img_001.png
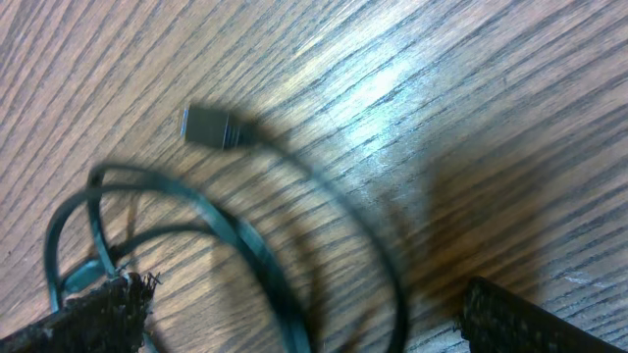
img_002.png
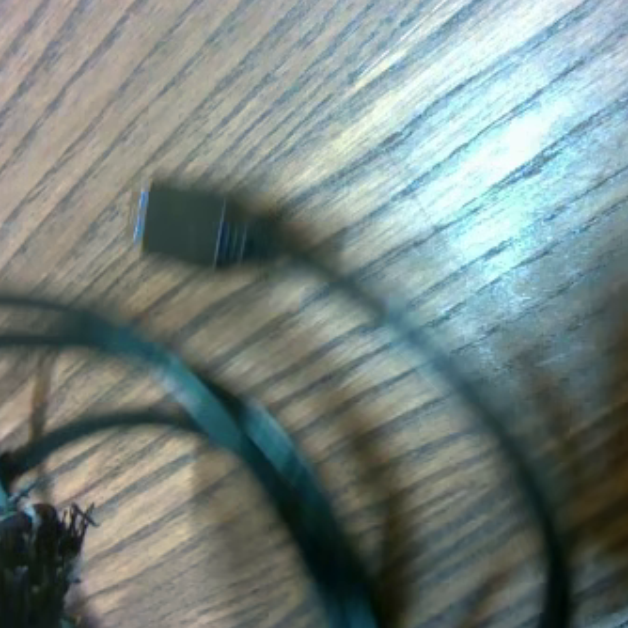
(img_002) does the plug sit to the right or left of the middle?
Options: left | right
left
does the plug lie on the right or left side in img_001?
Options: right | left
left
